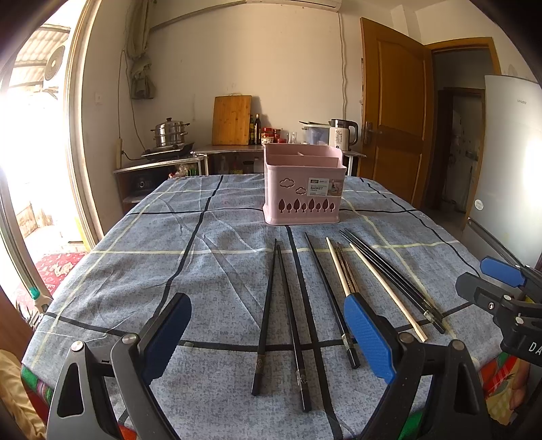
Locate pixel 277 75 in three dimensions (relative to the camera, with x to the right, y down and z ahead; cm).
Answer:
(7.6, -135.3, 135.5)

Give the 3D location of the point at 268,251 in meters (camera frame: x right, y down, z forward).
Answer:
(0.000, 0.022, 0.302)

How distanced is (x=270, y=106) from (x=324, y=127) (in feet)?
1.64

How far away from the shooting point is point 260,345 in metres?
0.17

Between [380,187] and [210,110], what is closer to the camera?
[380,187]

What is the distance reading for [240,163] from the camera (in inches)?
63.72

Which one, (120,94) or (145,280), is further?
(120,94)

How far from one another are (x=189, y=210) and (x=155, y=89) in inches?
67.95

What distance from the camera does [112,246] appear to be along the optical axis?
11.94 inches

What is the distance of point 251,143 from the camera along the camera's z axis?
1598 mm

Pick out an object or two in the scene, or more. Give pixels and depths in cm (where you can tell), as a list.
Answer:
- wooden cutting board (232, 120): 148.7 cm
- kettle (342, 134): 122.0 cm
- pink utensil basket (303, 190): 35.8 cm
- wooden door (393, 112): 119.8 cm
- fridge (508, 162)
- steel pot (170, 133): 126.3 cm

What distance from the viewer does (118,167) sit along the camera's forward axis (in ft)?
3.92

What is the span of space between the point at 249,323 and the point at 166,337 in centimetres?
12.9

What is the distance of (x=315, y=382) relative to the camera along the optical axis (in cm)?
14.0

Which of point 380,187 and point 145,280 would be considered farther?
point 380,187

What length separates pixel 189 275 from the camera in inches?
10.02

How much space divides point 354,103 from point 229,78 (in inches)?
44.22

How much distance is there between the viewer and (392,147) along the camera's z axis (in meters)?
1.35
